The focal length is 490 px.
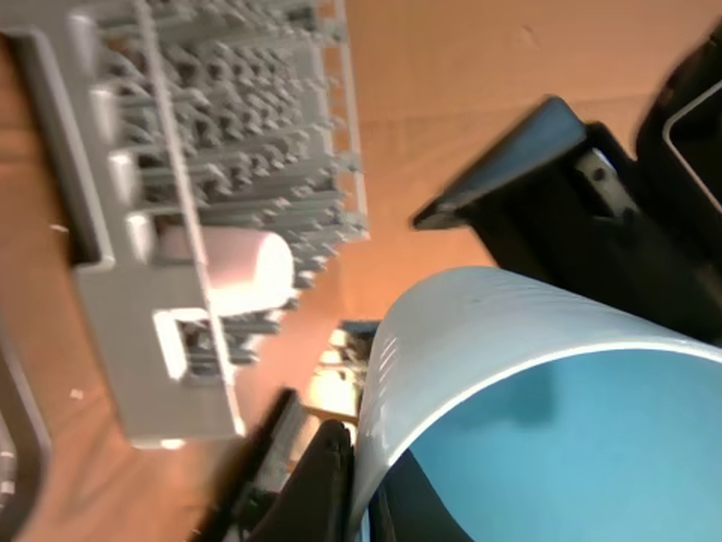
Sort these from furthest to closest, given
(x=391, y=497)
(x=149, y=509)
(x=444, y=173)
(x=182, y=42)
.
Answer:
(x=444, y=173)
(x=182, y=42)
(x=149, y=509)
(x=391, y=497)

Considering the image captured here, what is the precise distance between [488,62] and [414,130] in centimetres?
16.2

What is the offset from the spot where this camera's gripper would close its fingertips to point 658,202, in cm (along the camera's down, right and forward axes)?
(-6.0, 11.6, 9.2)

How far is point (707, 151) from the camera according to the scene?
0.17 m

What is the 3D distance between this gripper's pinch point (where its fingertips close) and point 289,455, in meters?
0.61

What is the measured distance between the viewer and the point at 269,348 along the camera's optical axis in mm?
667

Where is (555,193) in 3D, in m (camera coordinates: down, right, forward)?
(-0.032, 0.080, 0.201)

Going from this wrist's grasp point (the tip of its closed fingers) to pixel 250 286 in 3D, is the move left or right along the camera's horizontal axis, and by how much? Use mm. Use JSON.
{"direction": "left", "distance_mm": 76}

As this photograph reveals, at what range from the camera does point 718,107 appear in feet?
0.54

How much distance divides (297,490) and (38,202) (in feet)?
1.07

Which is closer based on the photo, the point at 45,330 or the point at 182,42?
the point at 45,330

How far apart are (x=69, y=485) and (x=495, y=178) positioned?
34.7cm

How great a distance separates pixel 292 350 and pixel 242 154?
0.32m

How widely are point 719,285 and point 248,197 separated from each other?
448 millimetres

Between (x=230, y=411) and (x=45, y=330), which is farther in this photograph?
(x=230, y=411)

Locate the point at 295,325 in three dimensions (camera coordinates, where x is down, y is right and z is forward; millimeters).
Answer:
(86, -103, 767)

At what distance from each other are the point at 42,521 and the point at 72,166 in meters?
0.23

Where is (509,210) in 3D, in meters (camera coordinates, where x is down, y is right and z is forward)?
(-0.026, 0.064, 0.212)

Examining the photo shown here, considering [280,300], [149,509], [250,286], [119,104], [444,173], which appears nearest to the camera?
[119,104]

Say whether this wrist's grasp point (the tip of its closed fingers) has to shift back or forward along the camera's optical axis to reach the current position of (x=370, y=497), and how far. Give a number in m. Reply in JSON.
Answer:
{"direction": "back", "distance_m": 0.027}

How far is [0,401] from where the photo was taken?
0.908ft

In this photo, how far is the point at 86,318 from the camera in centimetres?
34.9

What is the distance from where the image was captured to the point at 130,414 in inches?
14.82

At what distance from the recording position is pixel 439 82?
833 mm

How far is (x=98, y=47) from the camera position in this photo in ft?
0.93

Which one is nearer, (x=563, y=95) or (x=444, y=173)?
(x=563, y=95)

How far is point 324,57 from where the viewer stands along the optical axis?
2.372 feet
